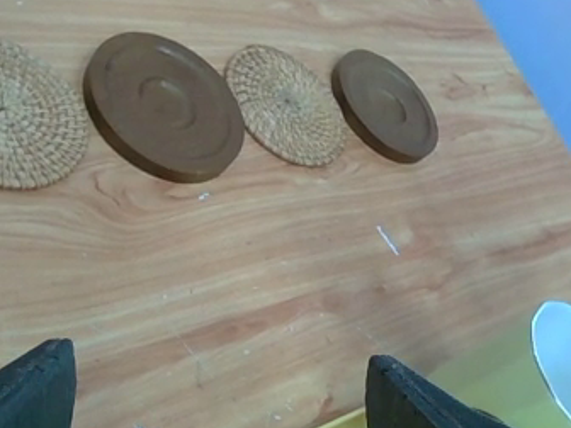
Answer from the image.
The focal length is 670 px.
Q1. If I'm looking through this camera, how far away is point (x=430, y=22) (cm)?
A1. Approximately 73.6 centimeters.

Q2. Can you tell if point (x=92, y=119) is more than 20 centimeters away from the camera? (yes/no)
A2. Yes.

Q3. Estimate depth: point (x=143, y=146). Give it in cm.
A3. Approximately 39.3 centimeters.

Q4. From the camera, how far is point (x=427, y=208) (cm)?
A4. Approximately 55.4 centimeters.

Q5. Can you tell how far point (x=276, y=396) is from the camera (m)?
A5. Approximately 0.369 meters.

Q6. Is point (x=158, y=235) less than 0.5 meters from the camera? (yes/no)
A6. Yes.

